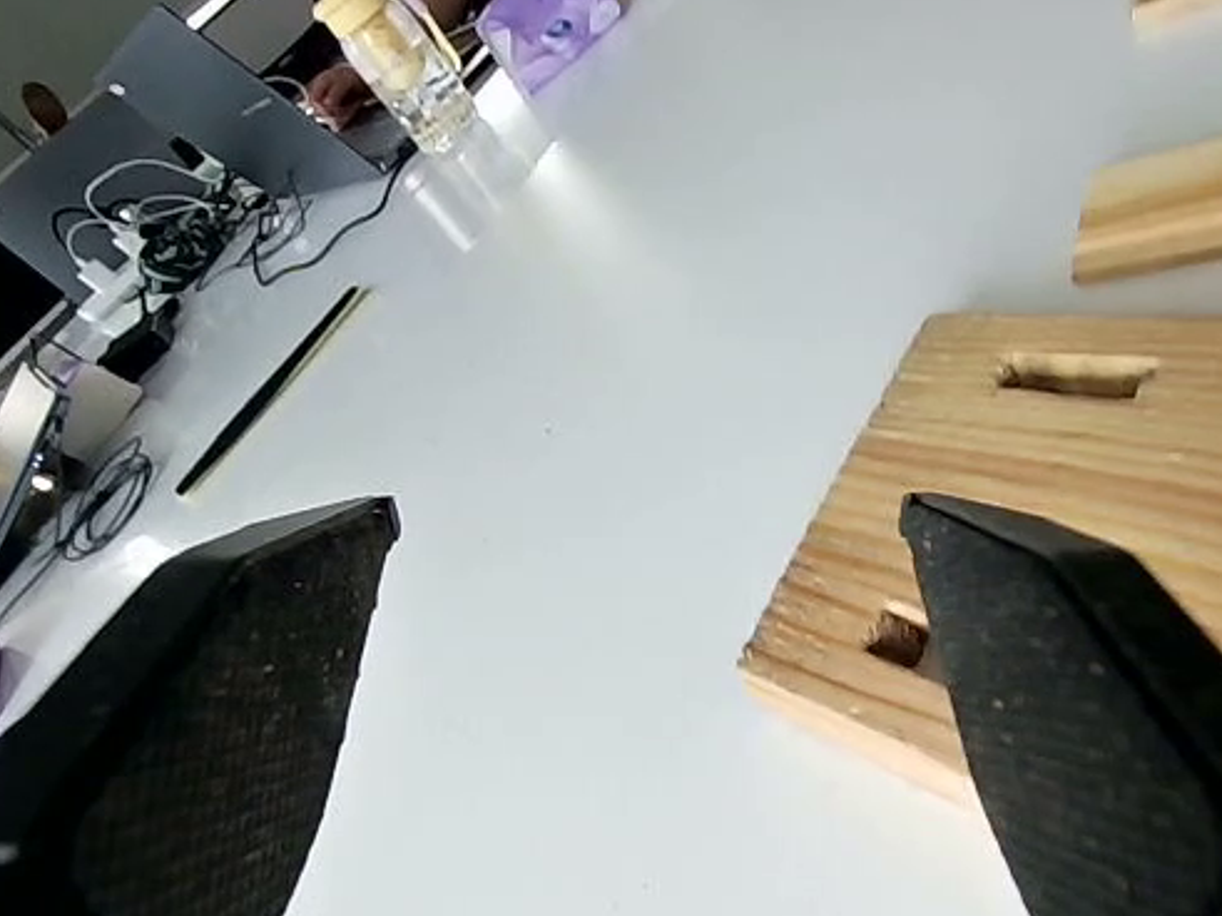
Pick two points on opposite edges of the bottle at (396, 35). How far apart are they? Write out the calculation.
Actual size ≈ 8.5 cm
Endpoints: (357, 68), (427, 11)
Size in the image = √((427 − 357)² + (68 − 11)²) = 90 px
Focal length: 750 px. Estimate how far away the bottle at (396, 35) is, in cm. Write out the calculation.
Depth = focal length × actual size ÷ size in the image = 750 × 8.5 ÷ 90 = 70.8 cm
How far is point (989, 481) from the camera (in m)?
0.20
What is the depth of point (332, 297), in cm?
66.6
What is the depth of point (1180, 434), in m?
0.18
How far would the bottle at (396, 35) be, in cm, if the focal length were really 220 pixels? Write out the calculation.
Depth = focal length × actual size ÷ size in the image = 220 × 8.5 ÷ 90 = 20.8 cm
